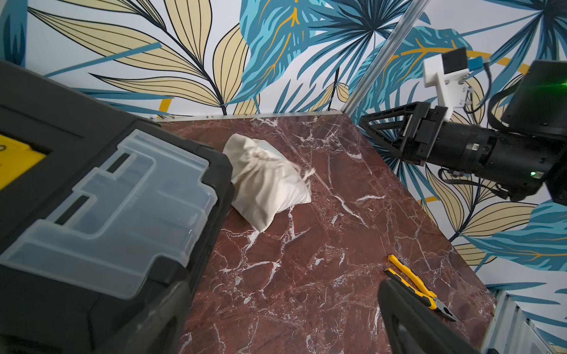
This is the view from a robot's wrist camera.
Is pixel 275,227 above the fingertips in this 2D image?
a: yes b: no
a: yes
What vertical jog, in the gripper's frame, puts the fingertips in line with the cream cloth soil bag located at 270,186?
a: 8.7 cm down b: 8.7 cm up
a: 8.7 cm down
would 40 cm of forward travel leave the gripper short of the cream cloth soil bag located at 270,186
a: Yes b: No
b: No
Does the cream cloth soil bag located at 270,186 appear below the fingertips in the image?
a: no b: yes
a: no
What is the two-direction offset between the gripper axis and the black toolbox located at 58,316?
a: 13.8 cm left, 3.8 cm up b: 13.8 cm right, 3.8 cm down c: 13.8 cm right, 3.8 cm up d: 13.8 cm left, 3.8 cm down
d: 13.8 cm left, 3.8 cm down
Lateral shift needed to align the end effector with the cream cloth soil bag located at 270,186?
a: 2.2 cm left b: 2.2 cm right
a: 2.2 cm left
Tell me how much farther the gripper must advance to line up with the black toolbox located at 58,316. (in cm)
1.0 cm
